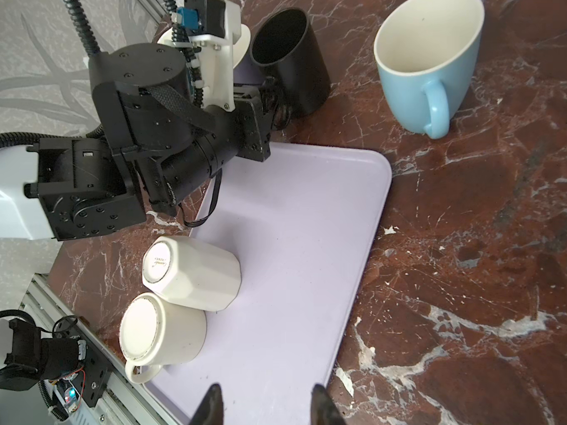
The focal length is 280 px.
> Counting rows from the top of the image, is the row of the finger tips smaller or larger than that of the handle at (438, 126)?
Larger.
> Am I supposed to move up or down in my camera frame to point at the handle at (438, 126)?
up
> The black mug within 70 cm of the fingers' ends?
Yes.
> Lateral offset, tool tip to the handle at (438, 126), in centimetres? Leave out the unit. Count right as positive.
14.7
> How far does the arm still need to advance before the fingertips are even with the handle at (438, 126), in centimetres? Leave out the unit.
19.2
